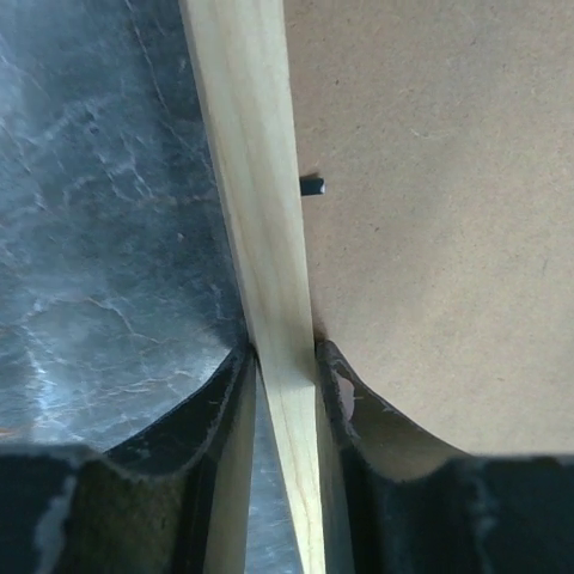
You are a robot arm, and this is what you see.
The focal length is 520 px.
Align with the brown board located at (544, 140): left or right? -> right
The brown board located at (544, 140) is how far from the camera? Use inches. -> 5.3 inches
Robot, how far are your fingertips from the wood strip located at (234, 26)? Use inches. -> 3.4 inches
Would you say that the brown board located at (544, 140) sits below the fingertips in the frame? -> no
